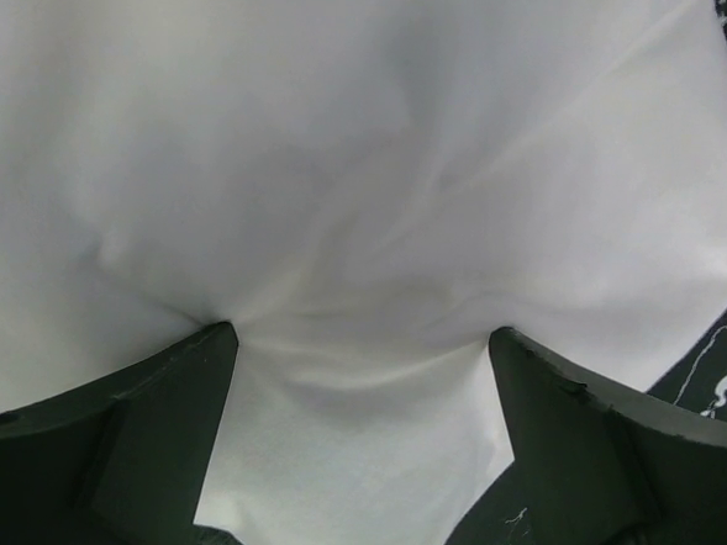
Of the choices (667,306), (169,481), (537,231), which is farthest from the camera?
(667,306)

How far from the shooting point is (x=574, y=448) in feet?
0.30

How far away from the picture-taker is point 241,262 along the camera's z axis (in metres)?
0.14

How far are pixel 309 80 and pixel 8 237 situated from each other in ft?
0.28

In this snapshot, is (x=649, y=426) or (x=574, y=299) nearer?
(x=649, y=426)

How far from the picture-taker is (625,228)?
0.16 m

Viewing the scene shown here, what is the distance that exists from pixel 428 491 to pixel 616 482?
11.1 cm

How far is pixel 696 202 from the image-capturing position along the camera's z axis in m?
0.17

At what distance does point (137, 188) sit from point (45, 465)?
80 mm

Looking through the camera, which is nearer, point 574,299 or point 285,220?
point 285,220

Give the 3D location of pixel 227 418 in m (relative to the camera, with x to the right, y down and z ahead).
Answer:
(-0.043, 0.047, 0.153)

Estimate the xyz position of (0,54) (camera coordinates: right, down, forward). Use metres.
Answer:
(-0.083, -0.050, 0.110)

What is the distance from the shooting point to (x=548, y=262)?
6.17 inches

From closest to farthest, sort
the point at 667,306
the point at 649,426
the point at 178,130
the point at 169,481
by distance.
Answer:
the point at 649,426
the point at 169,481
the point at 178,130
the point at 667,306

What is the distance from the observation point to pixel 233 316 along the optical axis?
0.14 m

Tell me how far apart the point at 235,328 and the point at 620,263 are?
0.427ft

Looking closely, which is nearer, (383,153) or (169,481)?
(169,481)

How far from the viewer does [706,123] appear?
15.7 centimetres

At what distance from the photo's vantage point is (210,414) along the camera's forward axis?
12.9 centimetres

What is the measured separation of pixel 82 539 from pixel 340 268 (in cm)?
8.9

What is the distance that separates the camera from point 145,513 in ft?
0.30

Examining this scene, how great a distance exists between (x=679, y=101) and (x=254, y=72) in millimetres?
133

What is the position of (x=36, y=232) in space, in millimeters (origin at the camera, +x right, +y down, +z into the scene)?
(-84, -10, 123)
